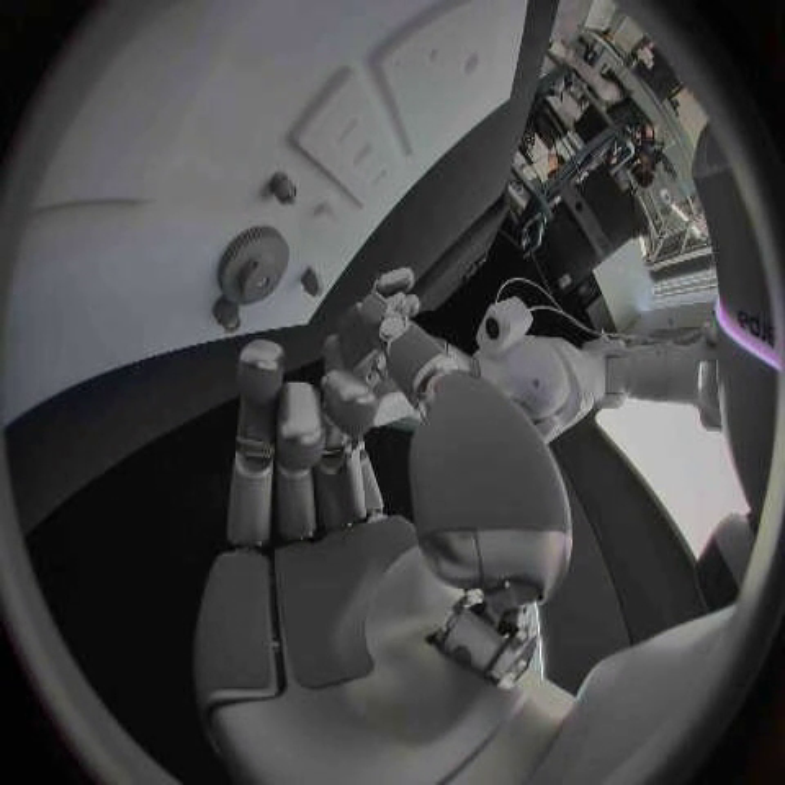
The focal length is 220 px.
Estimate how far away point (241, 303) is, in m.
0.16
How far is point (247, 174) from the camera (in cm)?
9.1
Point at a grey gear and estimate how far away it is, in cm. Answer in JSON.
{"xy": [251, 264], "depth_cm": 13.4}
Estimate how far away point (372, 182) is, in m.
0.17
